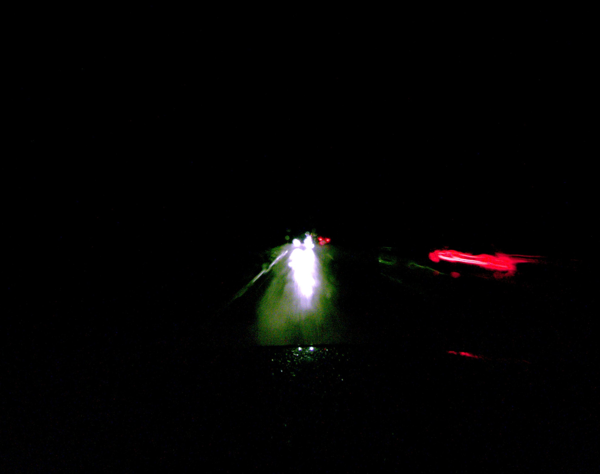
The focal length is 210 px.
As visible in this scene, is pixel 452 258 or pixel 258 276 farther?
pixel 258 276

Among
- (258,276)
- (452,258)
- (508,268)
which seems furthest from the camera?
(258,276)

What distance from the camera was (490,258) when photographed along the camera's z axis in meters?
3.46

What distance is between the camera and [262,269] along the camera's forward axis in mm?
9938

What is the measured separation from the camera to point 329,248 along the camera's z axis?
1043 inches

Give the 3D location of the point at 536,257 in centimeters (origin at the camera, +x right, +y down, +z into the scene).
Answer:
(322, 25, 288)

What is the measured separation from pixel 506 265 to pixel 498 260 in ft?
0.40

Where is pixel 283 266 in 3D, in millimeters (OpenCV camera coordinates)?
(-1004, 1520, 11926)

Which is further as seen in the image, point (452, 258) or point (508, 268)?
point (452, 258)

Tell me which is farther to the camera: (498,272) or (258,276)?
(258,276)

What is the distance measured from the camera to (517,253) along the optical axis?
10.0ft

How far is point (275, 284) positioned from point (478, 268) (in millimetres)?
5696

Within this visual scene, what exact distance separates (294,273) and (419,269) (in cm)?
536

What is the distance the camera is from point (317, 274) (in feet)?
30.3

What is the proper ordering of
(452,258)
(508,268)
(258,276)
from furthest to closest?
(258,276)
(452,258)
(508,268)

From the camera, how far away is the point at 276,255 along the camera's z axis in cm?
1580

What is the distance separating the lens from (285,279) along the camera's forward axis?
27.5ft

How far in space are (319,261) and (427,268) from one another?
897 cm

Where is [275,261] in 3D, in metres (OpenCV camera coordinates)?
(-1.64, 1.42, 13.33)

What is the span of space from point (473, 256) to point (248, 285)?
19.0 feet

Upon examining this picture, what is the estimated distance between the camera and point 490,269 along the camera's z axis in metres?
3.46

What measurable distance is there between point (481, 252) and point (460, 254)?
33 cm

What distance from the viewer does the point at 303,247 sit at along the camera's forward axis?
28468 mm
